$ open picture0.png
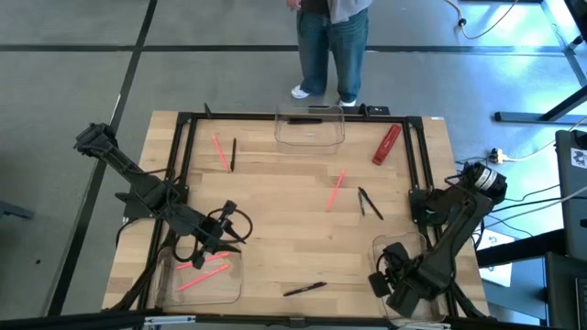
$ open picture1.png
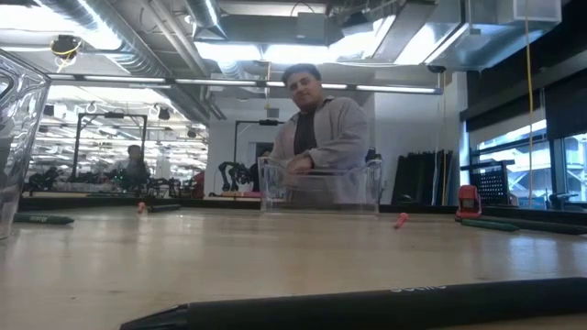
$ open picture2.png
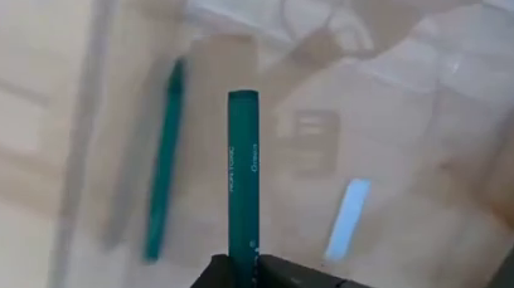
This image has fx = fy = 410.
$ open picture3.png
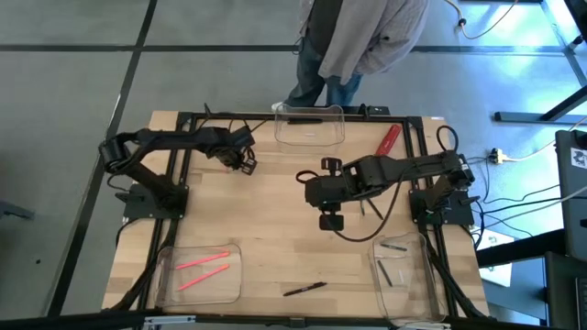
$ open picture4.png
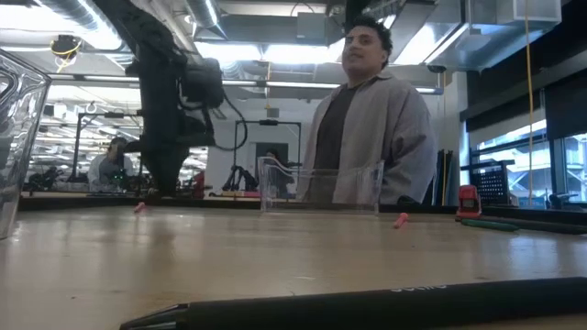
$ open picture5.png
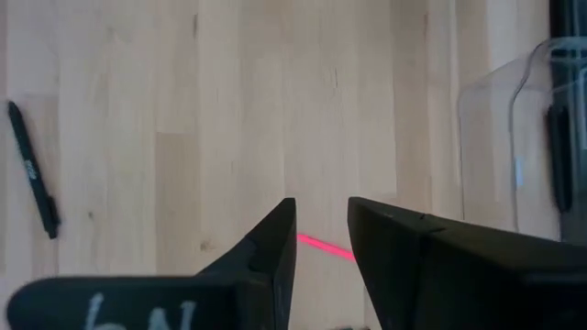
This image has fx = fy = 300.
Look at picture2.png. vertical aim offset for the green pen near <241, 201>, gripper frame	up 0.020 m
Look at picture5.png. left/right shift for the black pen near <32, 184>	left 0.272 m
